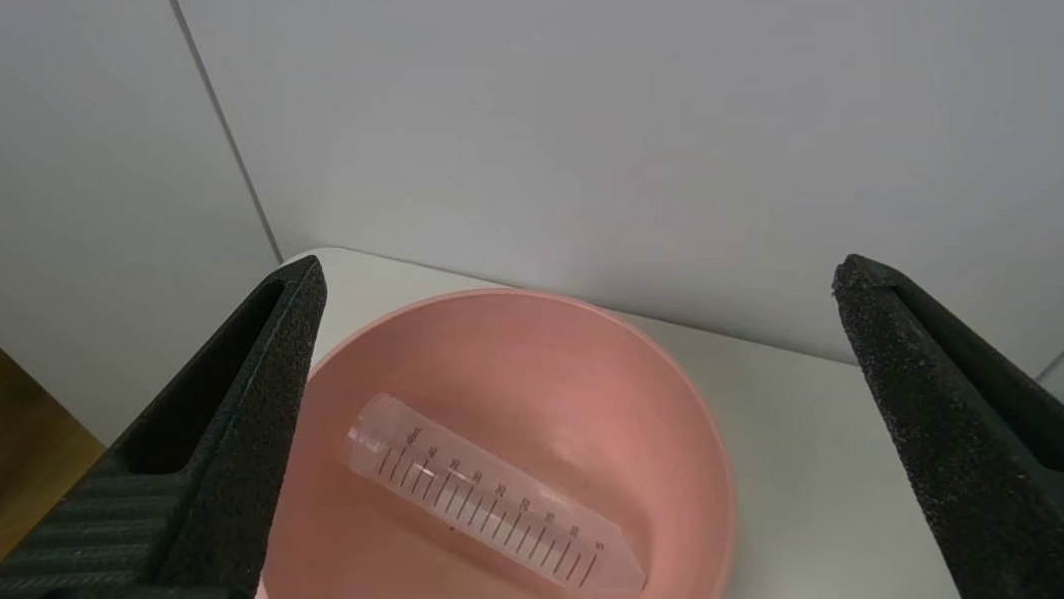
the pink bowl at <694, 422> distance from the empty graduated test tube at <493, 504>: 8 centimetres
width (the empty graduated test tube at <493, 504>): 3 centimetres
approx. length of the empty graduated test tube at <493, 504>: 12 centimetres
